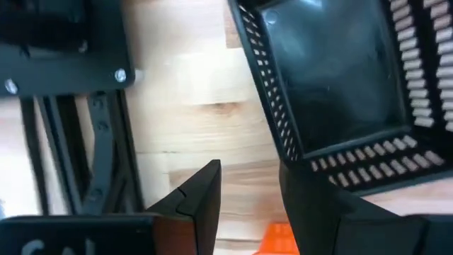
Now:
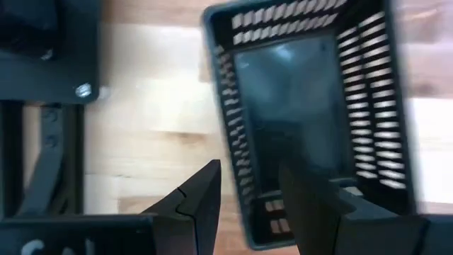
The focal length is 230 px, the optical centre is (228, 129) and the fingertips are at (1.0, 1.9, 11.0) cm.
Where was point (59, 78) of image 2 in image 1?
[97, 68]
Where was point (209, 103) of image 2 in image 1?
[240, 70]
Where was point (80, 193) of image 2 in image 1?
[135, 171]
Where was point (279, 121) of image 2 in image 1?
[317, 78]
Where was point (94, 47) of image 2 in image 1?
[122, 32]
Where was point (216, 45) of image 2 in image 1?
[237, 6]
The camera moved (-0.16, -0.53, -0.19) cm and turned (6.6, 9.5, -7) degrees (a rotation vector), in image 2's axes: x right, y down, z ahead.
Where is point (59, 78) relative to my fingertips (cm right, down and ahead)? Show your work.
In image 1: (97, 68)
Lens distortion: small
Corrected for the turn = (97, 68) rotated by (-6.6, -9.5, 7) degrees = (54, 71)
Parallax in y = 71 - 78 = -7 px, too small to triangulate
Depth by eye: about 17.3 cm
Right of the camera: about -13.0 cm
Down from the camera: about -3.9 cm
From the fingertips = (right, down, depth) - fingertips = (-13.0, -3.9, 17.3) - (1.0, 1.9, 11.0) = (-14.0, -5.8, 6.3) cm
Is that point where the fingertips would close? no
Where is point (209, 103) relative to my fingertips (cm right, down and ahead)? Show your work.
In image 1: (240, 70)
Lens distortion: small
Corrected for the turn = (240, 70) rotated by (-6.6, -9.5, 7) degrees = (207, 97)
Parallax in y = 97 - 103 = -6 px, too small to triangulate
Depth by eye: about 19.7 cm
Right of the camera = (x - centre x) * depth / focal length = (209 - 228) * 19.7 / 230 = -1.6 cm
Down from the camera = (y - centre y) * depth / focal length = (103 - 129) * 19.7 / 230 = -2.2 cm
From the fingertips = (right, down, depth) - fingertips = (-1.6, -2.2, 19.7) - (1.0, 1.9, 11.0) = (-2.6, -4.1, 8.7) cm
Is that point where the fingertips would close? no
